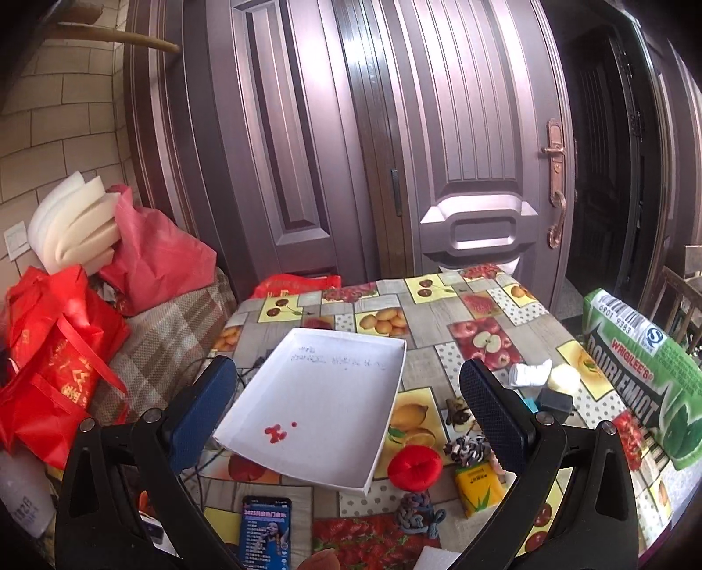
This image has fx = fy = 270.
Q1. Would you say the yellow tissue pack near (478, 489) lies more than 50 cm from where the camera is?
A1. no

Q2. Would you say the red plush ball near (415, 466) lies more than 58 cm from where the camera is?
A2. no

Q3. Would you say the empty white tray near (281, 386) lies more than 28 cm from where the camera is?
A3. yes

